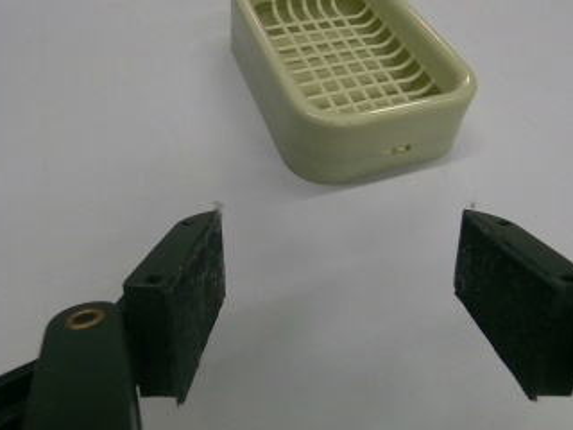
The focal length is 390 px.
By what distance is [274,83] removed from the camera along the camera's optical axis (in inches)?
6.33

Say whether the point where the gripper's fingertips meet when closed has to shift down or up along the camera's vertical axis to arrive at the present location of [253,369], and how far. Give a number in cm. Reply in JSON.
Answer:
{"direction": "down", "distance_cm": 4.1}

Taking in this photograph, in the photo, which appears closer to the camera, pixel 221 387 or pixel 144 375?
pixel 144 375

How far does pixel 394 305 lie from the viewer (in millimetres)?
137

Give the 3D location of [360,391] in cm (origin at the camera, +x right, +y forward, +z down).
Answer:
(2.3, 12.1, 5.5)

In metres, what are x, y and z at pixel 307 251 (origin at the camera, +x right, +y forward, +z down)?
(0.008, 0.148, 0.014)

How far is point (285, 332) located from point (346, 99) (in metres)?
0.105

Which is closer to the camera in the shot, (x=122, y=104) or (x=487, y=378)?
(x=487, y=378)

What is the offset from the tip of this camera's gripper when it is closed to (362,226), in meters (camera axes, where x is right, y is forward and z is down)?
(0.017, 0.042, -0.003)

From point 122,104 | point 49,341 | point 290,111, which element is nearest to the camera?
point 49,341

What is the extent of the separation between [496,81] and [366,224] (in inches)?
5.21

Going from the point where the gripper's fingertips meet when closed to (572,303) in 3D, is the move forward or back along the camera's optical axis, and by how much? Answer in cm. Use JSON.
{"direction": "back", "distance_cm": 4.8}

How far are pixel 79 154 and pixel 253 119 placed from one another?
0.078m

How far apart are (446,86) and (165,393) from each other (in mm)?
162

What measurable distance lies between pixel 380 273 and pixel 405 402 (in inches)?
1.74

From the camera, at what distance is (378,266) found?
5.73 inches

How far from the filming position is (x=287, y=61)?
7.40 inches

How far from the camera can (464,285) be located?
0.315 ft

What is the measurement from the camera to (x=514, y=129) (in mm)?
194

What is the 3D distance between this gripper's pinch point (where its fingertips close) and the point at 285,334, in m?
0.039

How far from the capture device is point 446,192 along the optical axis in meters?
0.168

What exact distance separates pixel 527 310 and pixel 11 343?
14.5 centimetres

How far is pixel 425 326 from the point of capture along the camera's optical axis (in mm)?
133

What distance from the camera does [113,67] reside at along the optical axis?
0.672ft

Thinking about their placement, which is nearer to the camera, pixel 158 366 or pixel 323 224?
pixel 158 366

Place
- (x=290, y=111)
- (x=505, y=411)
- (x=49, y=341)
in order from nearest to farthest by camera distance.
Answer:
1. (x=49, y=341)
2. (x=505, y=411)
3. (x=290, y=111)

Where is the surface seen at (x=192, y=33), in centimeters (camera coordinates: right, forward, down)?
(-5.4, 22.6, -10.5)
